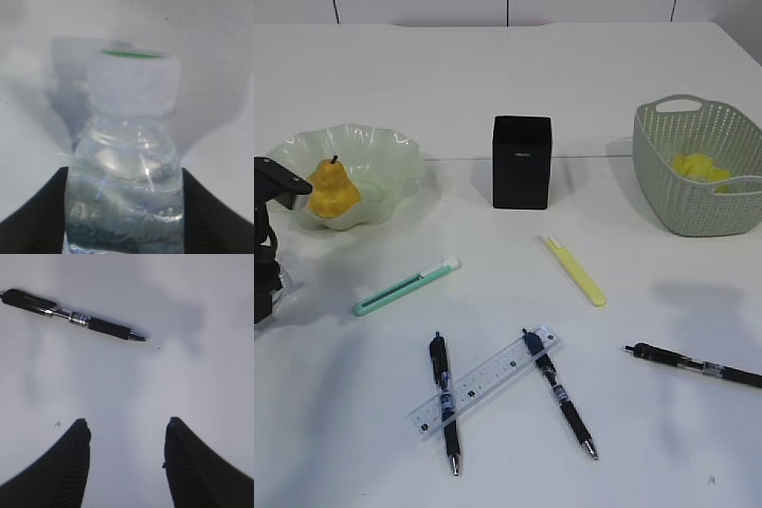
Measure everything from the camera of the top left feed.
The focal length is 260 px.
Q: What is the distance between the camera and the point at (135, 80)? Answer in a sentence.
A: The depth is 11.9 centimetres.
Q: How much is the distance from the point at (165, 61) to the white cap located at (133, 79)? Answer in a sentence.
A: It comes to 1.6 centimetres.
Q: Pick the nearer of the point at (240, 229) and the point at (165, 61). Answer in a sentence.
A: The point at (240, 229) is closer to the camera.
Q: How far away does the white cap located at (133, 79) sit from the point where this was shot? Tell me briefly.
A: 11.9 centimetres.
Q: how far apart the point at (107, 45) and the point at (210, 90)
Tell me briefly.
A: Approximately 5.2 centimetres.
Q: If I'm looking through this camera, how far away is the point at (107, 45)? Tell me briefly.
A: Approximately 11.8 centimetres.
